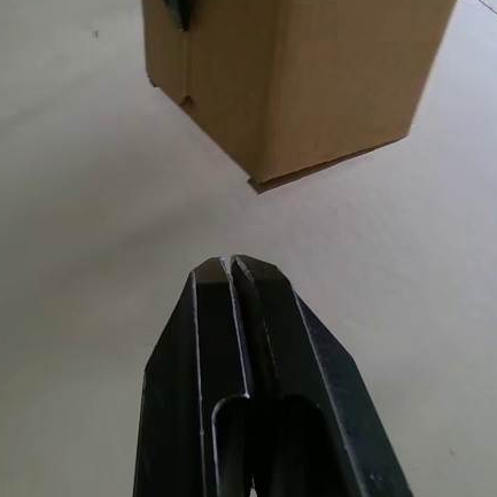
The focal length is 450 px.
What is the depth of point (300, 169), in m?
0.206
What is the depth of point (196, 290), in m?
0.076
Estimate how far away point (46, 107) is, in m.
0.234
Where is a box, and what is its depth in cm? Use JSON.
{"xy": [305, 61], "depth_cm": 15.8}
